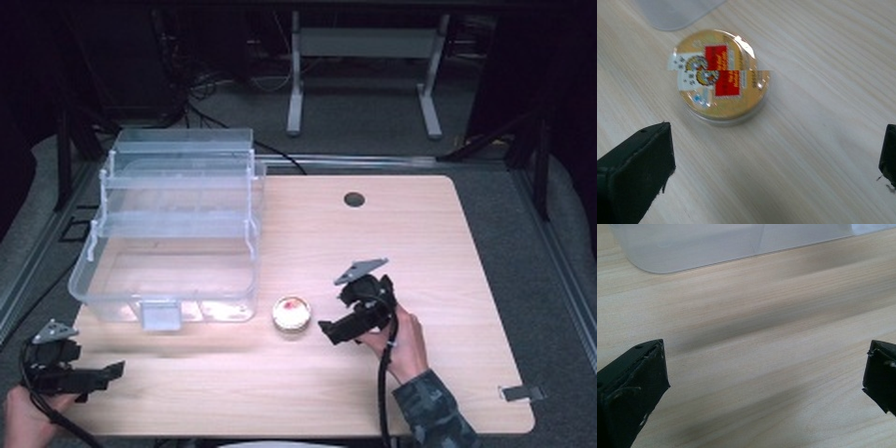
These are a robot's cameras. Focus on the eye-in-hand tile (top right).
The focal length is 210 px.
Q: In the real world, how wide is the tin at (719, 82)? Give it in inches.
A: 2.6 in
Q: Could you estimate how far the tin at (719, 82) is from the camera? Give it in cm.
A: 16.2 cm
